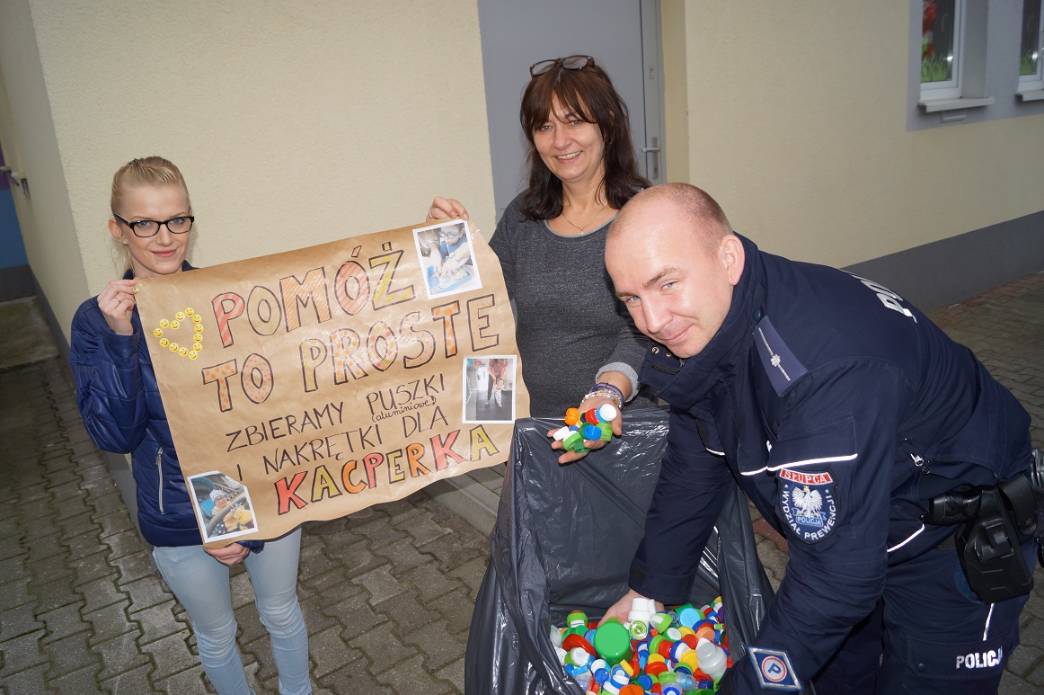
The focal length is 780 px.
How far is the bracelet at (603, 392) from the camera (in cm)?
131.0
